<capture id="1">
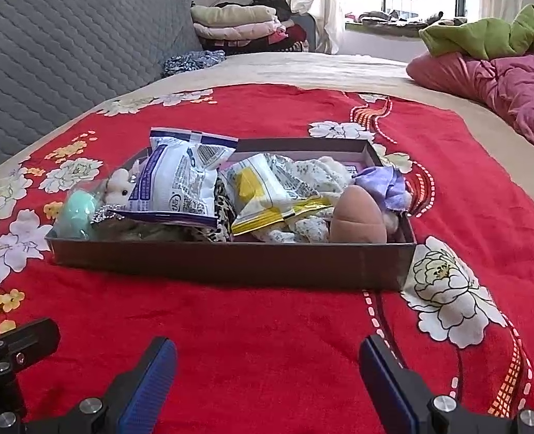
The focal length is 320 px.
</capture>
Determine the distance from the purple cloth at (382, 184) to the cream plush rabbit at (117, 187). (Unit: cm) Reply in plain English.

Around 21.1 cm, point to point.

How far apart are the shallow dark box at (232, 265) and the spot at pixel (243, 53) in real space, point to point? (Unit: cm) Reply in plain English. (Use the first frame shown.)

Roughly 189.0 cm.

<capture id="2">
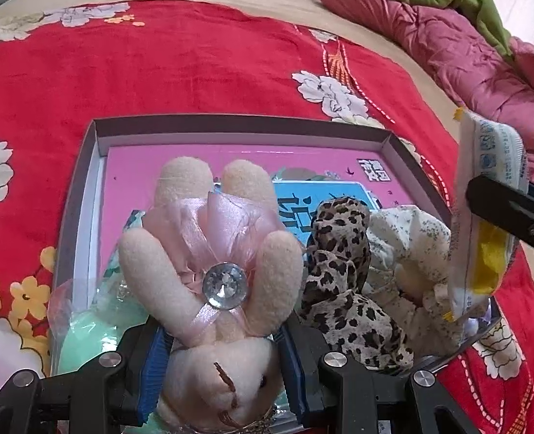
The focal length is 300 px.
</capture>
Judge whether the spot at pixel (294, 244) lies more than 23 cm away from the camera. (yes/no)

no

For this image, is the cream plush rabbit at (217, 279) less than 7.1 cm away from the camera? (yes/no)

no

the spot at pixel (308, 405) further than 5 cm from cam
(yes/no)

yes

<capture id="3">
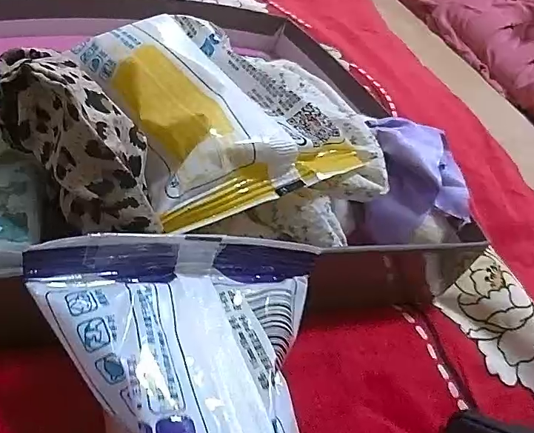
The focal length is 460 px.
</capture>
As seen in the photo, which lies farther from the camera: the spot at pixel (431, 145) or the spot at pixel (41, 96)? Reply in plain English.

The spot at pixel (431, 145) is further away.

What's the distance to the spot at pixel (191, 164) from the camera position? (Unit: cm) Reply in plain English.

Maybe 12.9 cm.

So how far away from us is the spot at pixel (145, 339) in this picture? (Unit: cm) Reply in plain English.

That's 9.1 cm.

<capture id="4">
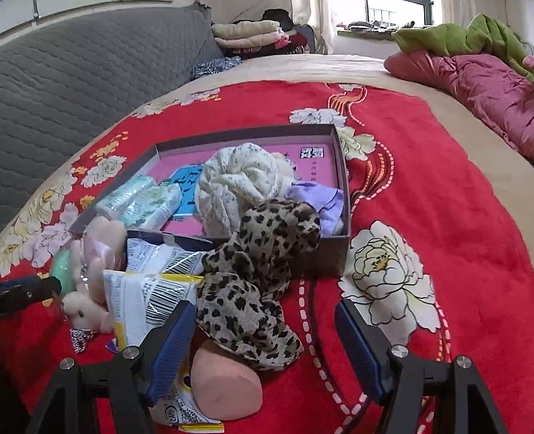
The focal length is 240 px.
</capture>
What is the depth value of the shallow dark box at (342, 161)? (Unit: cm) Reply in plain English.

Around 23.6 cm.

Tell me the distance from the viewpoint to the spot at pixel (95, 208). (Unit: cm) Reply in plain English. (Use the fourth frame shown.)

I'd estimate 25.7 cm.

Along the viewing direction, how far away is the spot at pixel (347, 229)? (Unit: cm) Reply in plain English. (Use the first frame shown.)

About 20.6 cm from the camera.

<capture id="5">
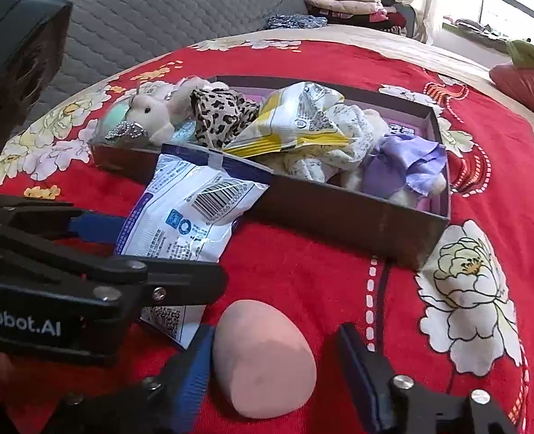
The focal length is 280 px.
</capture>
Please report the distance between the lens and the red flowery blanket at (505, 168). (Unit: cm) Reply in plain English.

The camera is 22.5 cm from the red flowery blanket at (505, 168).

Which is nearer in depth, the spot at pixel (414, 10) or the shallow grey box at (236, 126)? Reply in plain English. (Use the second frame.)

The shallow grey box at (236, 126) is closest.

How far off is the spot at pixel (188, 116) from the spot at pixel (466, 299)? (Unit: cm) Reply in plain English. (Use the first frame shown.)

About 56.5 cm.

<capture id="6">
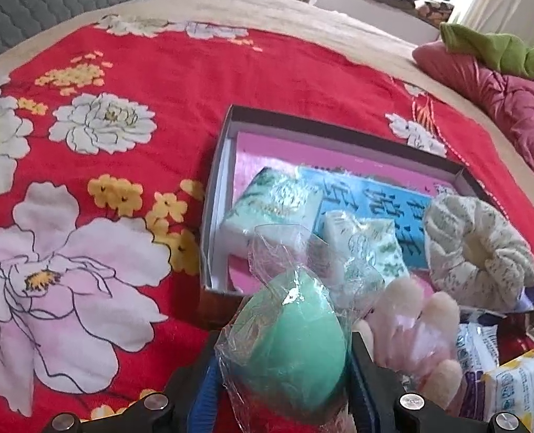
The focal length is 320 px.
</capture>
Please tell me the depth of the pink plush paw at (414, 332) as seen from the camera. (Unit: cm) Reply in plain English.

Maybe 14.1 cm.

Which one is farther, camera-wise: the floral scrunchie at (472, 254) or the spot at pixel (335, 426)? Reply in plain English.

The farther one is the floral scrunchie at (472, 254).

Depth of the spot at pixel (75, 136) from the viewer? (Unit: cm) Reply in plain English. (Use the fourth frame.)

Its depth is about 58.4 cm.

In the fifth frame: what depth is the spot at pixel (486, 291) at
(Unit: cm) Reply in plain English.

The spot at pixel (486, 291) sits about 10.5 cm away.

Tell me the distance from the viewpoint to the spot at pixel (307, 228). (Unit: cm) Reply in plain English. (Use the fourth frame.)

Close to 12.9 cm.

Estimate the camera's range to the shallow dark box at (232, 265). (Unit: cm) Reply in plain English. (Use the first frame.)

21.9 cm or so.

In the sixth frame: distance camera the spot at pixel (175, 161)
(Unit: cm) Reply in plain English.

I'd say 26.5 cm.

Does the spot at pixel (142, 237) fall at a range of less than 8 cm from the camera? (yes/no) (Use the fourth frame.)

no

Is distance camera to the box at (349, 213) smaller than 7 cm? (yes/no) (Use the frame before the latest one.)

no

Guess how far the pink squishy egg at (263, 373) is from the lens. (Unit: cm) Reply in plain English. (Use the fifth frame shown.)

Roughly 8.9 cm from the viewpoint.

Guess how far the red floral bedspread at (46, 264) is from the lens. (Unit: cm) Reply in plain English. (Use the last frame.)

Roughly 16.8 cm.

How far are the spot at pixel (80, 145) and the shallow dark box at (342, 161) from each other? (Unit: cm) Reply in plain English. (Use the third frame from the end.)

I'd say 82.5 cm.

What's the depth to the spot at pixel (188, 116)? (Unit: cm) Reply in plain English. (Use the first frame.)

About 59.2 cm from the camera.

